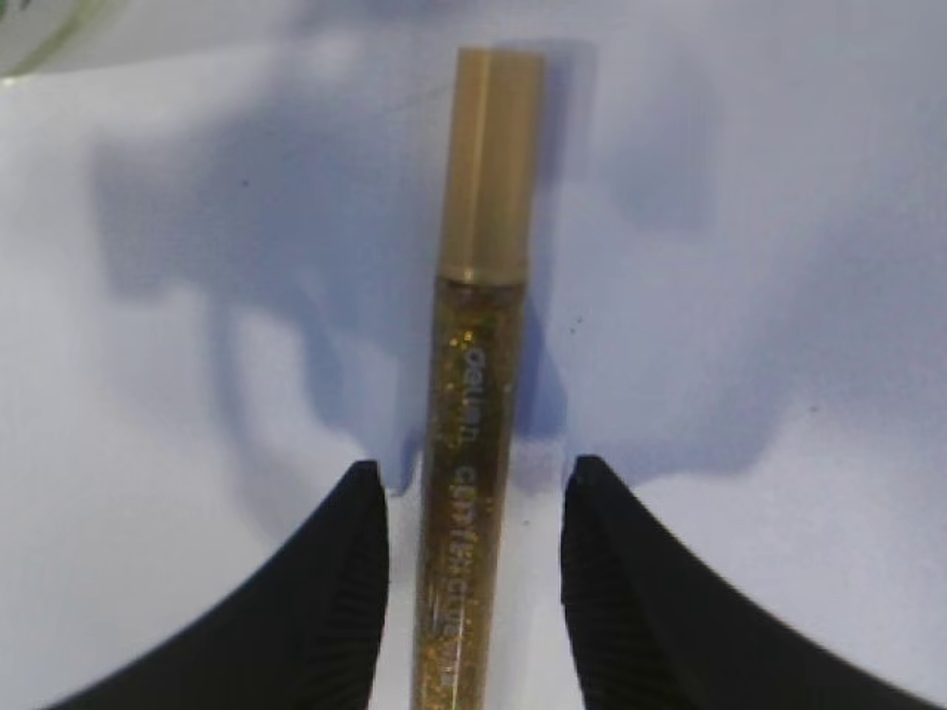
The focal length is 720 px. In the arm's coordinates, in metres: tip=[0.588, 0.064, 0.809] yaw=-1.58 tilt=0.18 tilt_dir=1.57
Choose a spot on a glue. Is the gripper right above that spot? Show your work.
Glue: at (477, 372)
Going straight down, the gripper lands at: (469, 479)
Offset right in the image ≈ 0.001 m
Offset up in the image ≈ 0.020 m
Image right, in the arm's axes = (cos(yaw), sin(yaw)) = (cos(-1.58), sin(-1.58)) = (-0.009, -1.000)
Image up, in the arm's axes = (-sin(yaw), cos(yaw)) = (1.000, -0.009)
Move = offset right × image right + offset up × image up = 0.001 × (-0.009, -1.000) + 0.020 × (1.000, -0.009) = (0.020, -0.001) m
Goal = tip + move = (0.588, 0.064) + (0.020, -0.001) = (0.608, 0.063) m
Length of the move = √(0.020² + (-0.001)²) = 0.02002 m
Lined up (within 0.02 m)? 0.02002 ≥ 0.02, so no
